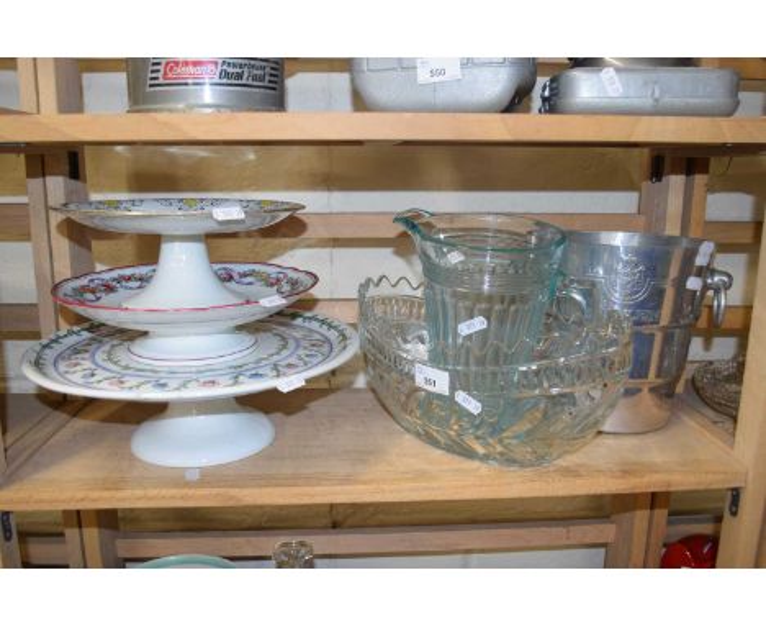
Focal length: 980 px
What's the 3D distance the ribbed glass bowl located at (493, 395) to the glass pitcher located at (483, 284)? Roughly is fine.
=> 102 mm.
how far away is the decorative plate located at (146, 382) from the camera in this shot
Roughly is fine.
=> 841 mm.
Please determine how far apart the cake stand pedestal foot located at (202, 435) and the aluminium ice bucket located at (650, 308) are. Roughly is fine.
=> 438 mm.
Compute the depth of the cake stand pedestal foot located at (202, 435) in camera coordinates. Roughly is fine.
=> 915 mm.
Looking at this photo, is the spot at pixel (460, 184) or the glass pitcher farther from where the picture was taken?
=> The spot at pixel (460, 184).
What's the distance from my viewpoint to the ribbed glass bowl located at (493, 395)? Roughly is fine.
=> 874 mm.
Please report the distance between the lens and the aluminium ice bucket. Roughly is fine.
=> 922 mm.
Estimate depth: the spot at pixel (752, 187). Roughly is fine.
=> 1212 mm.
